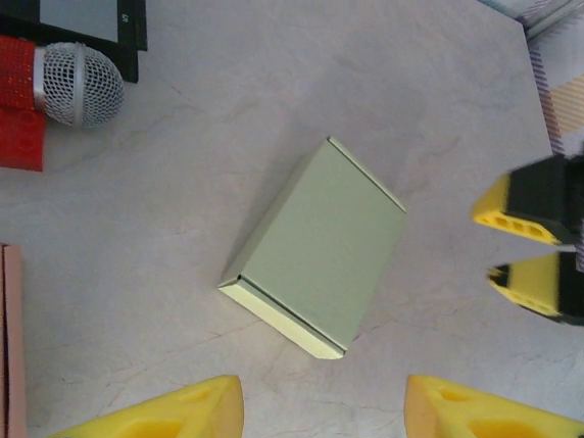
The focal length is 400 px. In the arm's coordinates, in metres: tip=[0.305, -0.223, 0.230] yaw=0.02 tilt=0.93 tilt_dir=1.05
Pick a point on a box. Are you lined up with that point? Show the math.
Box: pixel (317, 247)
Spot straight below the gripper: (139, 381)
Error right in the picture: about 0.106 m
Error up in the picture: about 0.095 m
Picture right, in the arm's axes = (cos(yaw), sin(yaw)) = (cos(0.02), sin(0.02)) = (1.000, 0.020)
Picture up, in the arm's axes = (-sin(yaw), cos(yaw)) = (-0.020, 1.000)
Move = error right * picture right + error up * picture up = 0.106 * (1.000, 0.020) + 0.095 * (-0.020, 1.000) = (0.104, 0.097) m
New position = tip + move = (0.305, -0.223) + (0.104, 0.097) = (0.409, -0.126) m
Length of the move = sqrt(0.104^2 + 0.097^2) = 0.142 m
Lined up (within 0.02 m)? 0.142 >= 0.02, so no
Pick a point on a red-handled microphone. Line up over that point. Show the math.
Red-handled microphone: pixel (77, 84)
Spot straight below the gripper: (139, 381)
Error right in the picture: about -0.064 m
Error up in the picture: about 0.164 m
Picture right, in the arm's axes = (cos(yaw), sin(yaw)) = (cos(0.02), sin(0.02)) = (1.000, 0.020)
Picture up, in the arm's axes = (-sin(yaw), cos(yaw)) = (-0.020, 1.000)
Move = error right * picture right + error up * picture up = -0.064 * (1.000, 0.020) + 0.164 * (-0.020, 1.000) = (-0.067, 0.163) m
New position = tip + move = (0.305, -0.223) + (-0.067, 0.163) = (0.238, -0.060) m
Length of the move = sqrt((-0.067)^2 + 0.163^2) = 0.176 m
Lined up before the move (within 0.02 m)? 0.176 >= 0.02, so no
